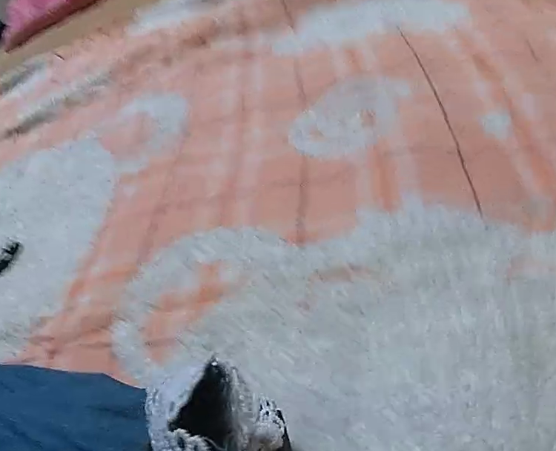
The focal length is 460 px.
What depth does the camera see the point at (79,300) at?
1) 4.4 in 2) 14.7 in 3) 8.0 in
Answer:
3
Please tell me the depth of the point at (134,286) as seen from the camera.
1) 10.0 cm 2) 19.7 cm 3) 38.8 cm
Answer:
2
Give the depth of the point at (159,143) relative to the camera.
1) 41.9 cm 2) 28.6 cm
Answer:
2
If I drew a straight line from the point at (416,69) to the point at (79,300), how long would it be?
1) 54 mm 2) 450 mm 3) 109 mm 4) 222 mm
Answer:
4
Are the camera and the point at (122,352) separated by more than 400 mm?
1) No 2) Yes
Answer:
1
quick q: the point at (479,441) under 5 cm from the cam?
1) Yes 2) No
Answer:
2
